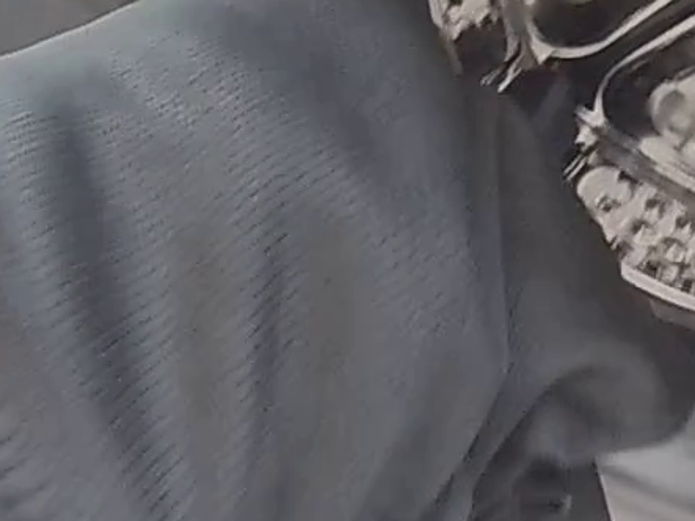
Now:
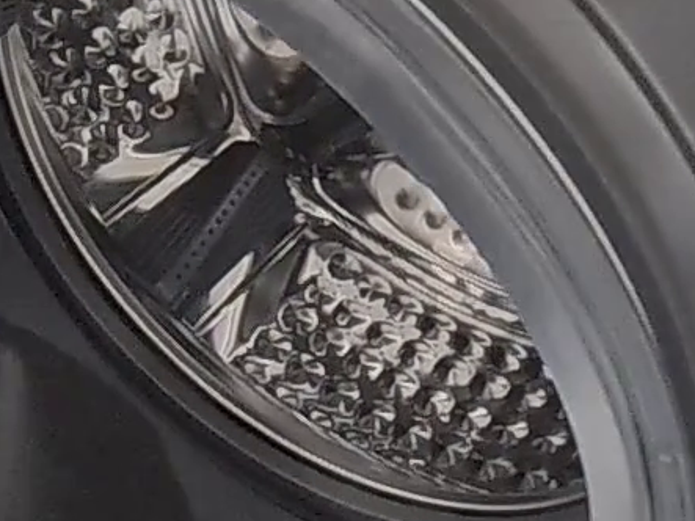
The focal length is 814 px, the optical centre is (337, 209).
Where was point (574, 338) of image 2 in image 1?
out of view
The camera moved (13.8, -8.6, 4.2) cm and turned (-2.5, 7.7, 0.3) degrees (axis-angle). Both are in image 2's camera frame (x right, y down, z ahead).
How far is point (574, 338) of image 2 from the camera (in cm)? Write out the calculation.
Same point in image 1: out of view, so can't triangulate
Depth by eye: about 13.2 cm
